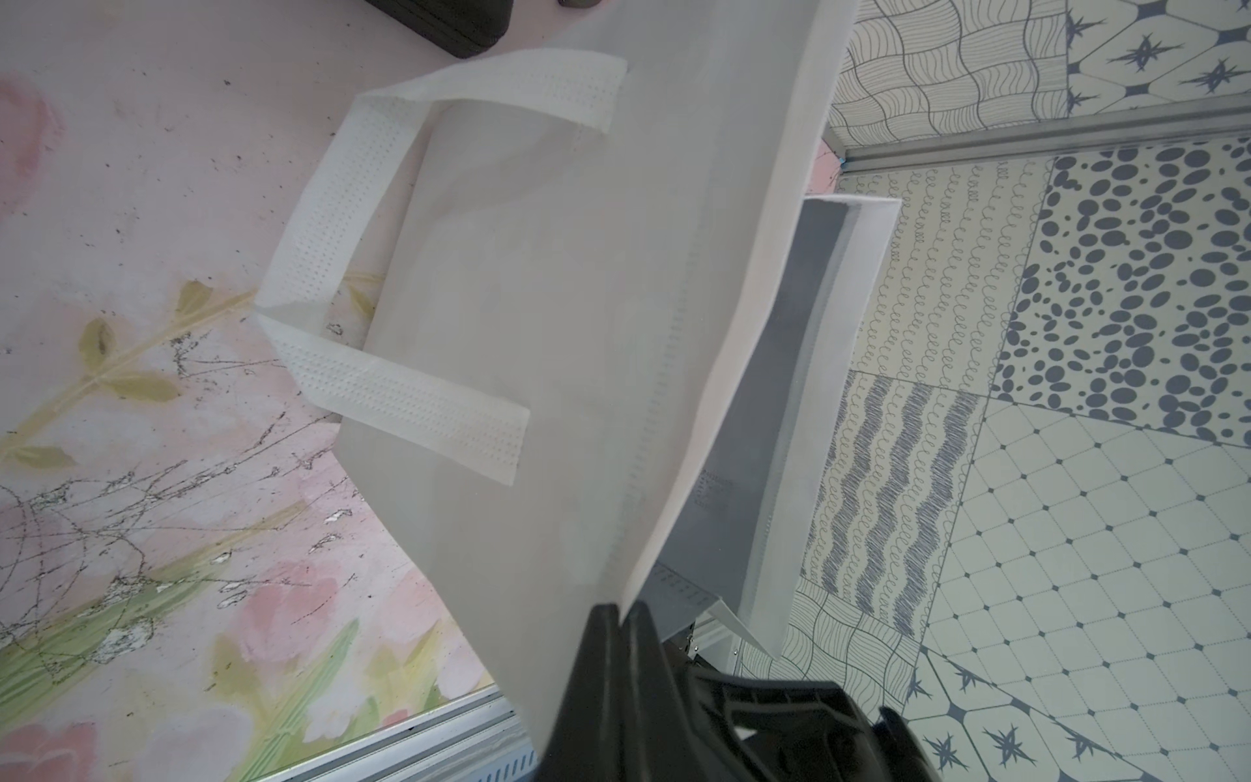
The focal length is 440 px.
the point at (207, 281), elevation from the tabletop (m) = 0.000
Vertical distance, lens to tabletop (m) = 0.349
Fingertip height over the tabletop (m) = 0.292
